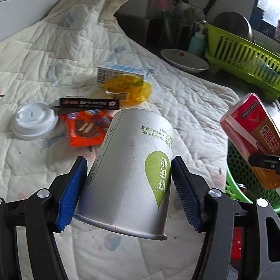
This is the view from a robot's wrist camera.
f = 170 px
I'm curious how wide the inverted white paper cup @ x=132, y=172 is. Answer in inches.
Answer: Close to 1.9 in.
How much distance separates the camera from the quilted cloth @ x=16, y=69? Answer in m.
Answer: It's roughly 0.337 m from the lens.
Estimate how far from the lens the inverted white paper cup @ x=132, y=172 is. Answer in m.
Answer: The depth is 0.091 m.
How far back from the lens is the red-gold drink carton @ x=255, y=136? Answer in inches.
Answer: Looks like 7.0 in.
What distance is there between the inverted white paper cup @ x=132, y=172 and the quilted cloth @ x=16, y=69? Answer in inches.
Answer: ~15.5 in
